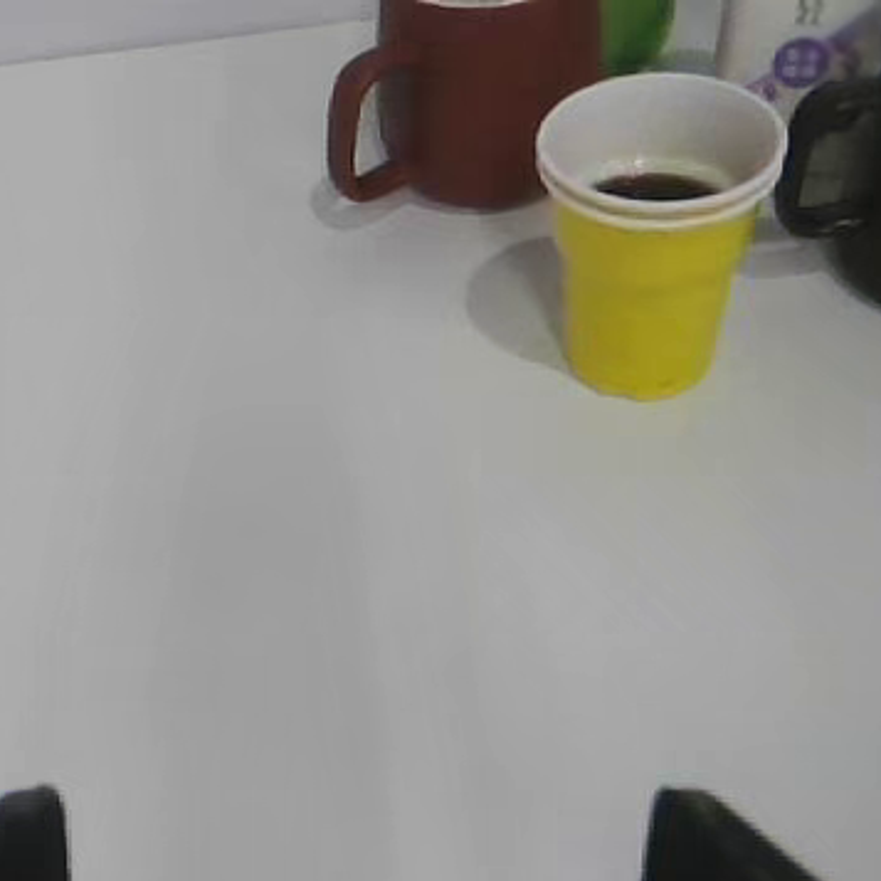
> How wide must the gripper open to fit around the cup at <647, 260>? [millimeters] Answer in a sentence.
A grasp on the cup at <647, 260> requires a jaw opening of about 62 millimetres.
